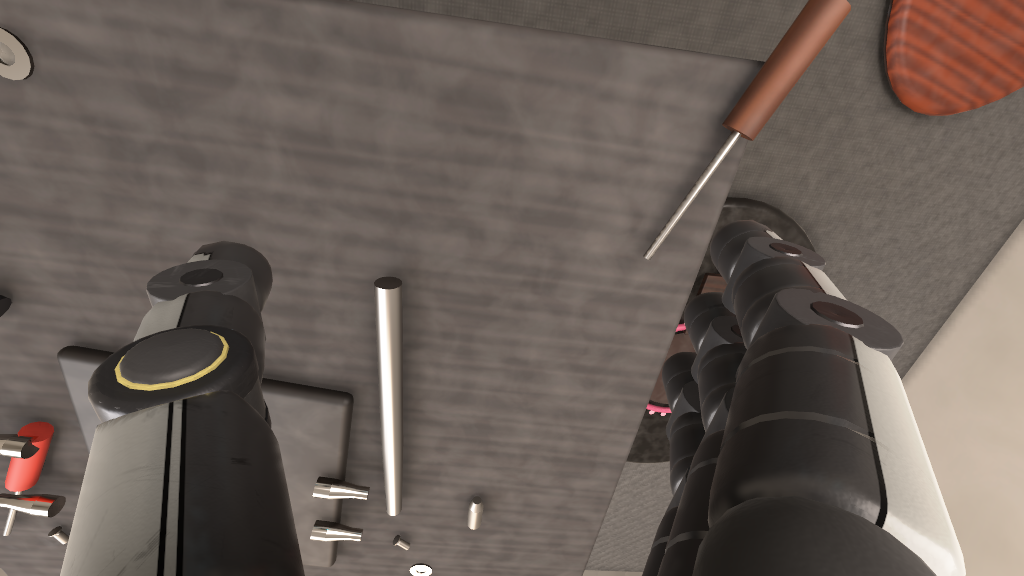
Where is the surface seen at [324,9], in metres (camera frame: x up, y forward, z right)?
(0.218, 0.320, -0.146)

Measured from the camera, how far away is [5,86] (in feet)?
1.112

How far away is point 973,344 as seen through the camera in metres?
1.340

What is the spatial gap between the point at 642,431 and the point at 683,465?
5.238 ft

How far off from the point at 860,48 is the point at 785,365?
1.385 meters

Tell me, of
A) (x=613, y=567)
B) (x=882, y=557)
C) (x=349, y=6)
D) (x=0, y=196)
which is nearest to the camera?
(x=882, y=557)

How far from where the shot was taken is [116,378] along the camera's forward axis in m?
0.083

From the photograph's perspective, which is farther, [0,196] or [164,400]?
[0,196]

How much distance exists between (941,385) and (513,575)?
1650 mm

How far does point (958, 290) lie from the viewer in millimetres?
1364

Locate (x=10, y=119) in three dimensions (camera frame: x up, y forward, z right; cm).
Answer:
(14.5, 35.1, -43.0)

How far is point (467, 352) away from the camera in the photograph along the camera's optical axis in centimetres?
48.5

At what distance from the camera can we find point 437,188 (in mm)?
390

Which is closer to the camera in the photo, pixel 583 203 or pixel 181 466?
pixel 181 466

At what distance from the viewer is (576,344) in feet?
1.587

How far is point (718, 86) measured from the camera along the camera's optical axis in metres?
0.354

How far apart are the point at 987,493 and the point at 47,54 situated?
2232mm

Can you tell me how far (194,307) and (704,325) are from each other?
0.158 meters

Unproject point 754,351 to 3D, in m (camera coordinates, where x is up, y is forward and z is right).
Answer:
(-0.013, 0.083, 0.049)

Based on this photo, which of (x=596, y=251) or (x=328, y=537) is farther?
(x=328, y=537)

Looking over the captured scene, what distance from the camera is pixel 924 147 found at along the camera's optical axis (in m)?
1.134

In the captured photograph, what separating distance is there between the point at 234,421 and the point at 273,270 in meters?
0.400

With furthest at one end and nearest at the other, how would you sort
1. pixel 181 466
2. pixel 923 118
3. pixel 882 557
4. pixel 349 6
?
1. pixel 923 118
2. pixel 349 6
3. pixel 181 466
4. pixel 882 557
